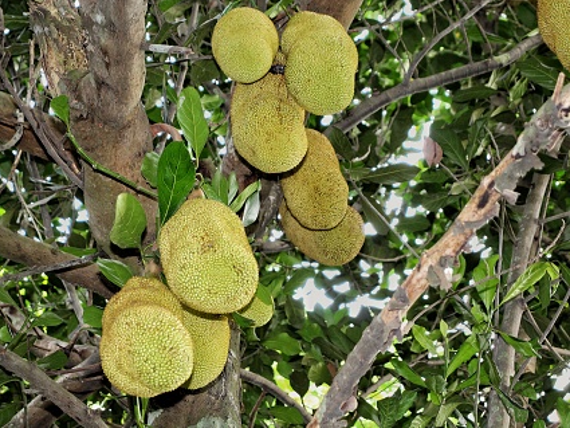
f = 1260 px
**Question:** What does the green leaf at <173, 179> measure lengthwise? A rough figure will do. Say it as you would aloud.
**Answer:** Twenty centimetres.

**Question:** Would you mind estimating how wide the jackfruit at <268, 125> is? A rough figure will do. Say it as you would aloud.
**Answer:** Twenty-four centimetres.

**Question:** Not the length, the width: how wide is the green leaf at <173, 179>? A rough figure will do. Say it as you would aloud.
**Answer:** Nine centimetres.

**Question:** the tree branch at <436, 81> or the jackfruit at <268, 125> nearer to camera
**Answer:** The jackfruit.

